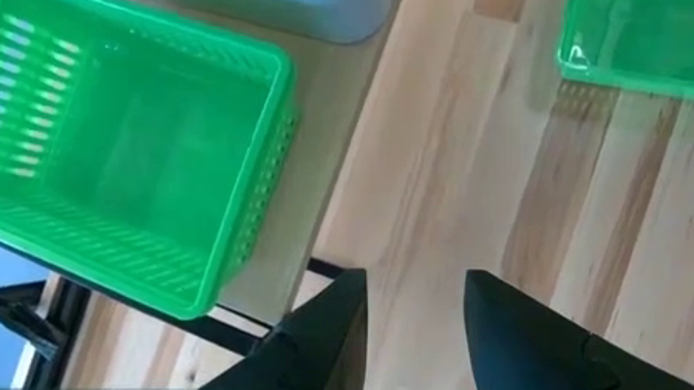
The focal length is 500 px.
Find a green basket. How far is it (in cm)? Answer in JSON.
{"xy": [99, 157], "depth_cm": 27.1}
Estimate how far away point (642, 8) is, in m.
0.38
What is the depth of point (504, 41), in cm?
39.4
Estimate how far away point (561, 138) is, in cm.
38.3
